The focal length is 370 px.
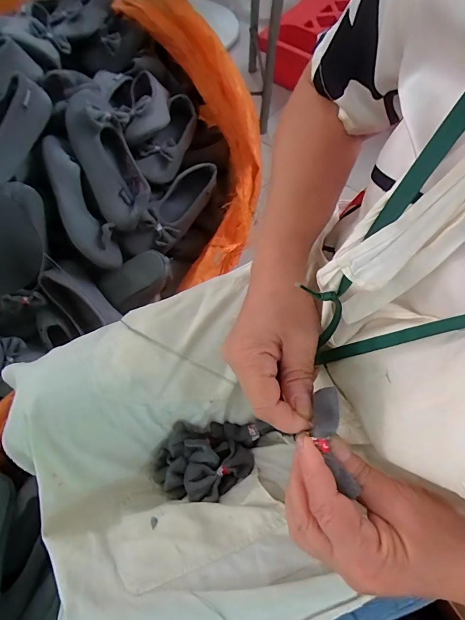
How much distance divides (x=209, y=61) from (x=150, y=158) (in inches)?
10.89

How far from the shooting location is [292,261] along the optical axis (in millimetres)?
295

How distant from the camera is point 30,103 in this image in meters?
0.61

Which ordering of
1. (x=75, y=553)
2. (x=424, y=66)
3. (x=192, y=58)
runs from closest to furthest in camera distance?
(x=424, y=66) → (x=75, y=553) → (x=192, y=58)

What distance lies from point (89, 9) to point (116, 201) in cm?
54.0

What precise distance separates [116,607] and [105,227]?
0.52 meters

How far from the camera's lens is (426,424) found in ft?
0.69

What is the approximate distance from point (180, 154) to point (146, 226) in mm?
184

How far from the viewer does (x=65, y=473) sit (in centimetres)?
36.6

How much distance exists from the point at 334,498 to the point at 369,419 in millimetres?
63

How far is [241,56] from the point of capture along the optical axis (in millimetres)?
1324

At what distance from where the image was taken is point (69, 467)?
0.37 meters

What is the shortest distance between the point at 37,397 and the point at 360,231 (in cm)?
31.5

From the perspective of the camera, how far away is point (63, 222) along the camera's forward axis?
662 millimetres

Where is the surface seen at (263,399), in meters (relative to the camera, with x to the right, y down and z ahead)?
(0.021, 0.060, 0.251)

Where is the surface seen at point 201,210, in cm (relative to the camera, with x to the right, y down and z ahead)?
(-6.3, -20.2, 75.6)

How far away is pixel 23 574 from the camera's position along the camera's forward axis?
529mm

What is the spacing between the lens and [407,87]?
8.34 inches

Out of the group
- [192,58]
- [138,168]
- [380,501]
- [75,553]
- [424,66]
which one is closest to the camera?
[424,66]

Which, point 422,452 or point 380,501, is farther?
point 380,501

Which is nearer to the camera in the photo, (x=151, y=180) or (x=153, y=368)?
(x=153, y=368)

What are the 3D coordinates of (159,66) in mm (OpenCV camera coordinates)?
(-167, -557, 850)

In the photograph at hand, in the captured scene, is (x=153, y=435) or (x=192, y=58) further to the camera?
(x=192, y=58)
